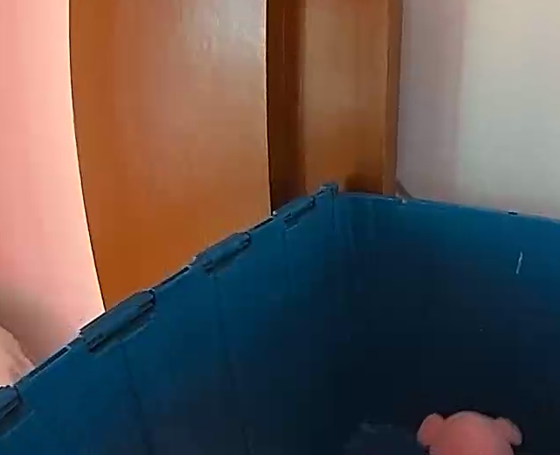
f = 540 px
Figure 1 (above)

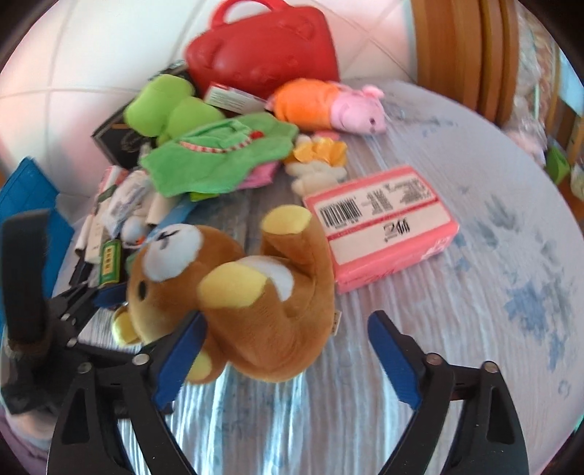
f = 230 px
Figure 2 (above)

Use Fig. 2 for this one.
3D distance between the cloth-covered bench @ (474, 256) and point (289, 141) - 24.6 centimetres
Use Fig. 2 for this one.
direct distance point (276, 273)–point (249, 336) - 4.6 centimetres
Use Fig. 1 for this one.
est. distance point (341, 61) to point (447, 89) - 14.7 centimetres
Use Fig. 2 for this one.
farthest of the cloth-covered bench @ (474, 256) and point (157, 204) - Point (157, 204)
